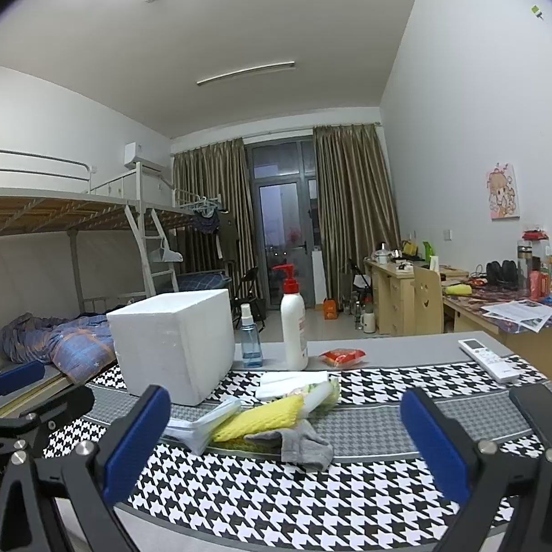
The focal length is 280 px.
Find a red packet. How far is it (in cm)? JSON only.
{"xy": [343, 357], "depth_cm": 51.5}
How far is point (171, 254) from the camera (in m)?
2.173
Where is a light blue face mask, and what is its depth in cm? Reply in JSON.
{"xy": [198, 424], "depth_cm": 29.9}
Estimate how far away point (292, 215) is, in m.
4.051
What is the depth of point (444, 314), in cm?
106.5
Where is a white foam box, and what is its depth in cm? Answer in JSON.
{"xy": [173, 342], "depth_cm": 39.6}
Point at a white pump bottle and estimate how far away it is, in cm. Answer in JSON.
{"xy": [293, 319], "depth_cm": 49.8}
